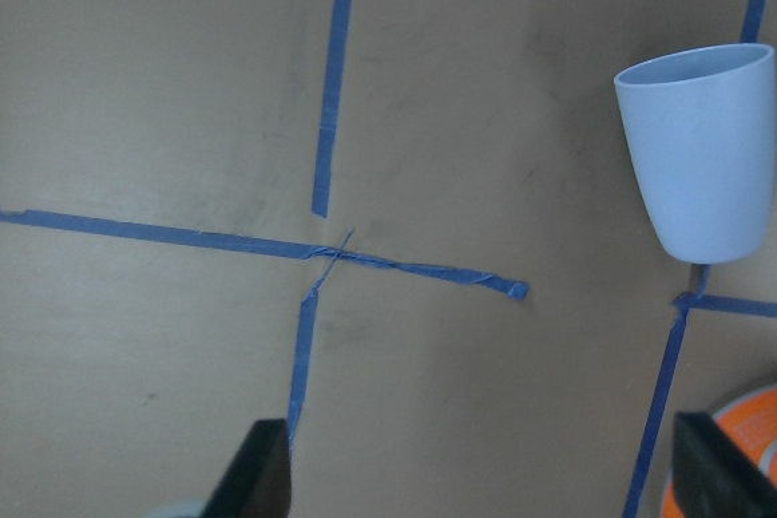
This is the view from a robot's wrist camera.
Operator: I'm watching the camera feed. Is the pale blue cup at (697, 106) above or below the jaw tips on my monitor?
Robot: In the 2D image, the pale blue cup at (697, 106) is above the jaw tips.
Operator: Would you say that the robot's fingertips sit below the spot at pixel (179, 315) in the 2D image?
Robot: Yes.
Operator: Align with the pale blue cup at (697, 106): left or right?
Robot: The pale blue cup at (697, 106)? right.
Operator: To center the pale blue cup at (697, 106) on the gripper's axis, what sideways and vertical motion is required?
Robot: You'd move 4.6 inches right and 3.6 inches up.
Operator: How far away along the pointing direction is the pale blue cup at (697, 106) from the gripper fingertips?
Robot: 6.1 inches or so.
